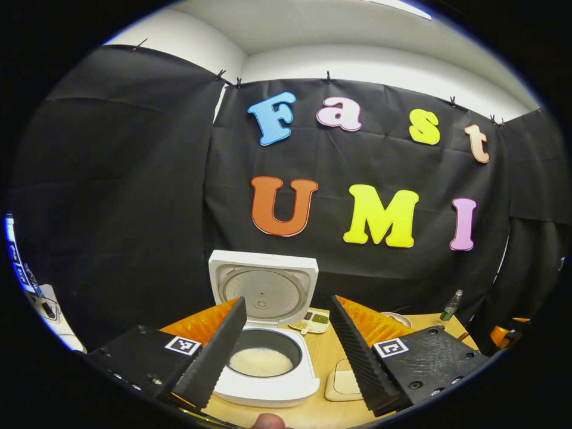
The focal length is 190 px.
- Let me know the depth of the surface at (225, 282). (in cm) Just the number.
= 37.6
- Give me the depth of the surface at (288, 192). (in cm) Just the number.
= 86.4
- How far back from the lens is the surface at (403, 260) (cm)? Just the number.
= 72.9
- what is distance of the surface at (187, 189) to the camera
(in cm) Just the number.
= 82.2
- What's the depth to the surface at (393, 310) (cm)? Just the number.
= 72.9
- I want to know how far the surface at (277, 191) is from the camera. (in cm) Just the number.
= 87.3
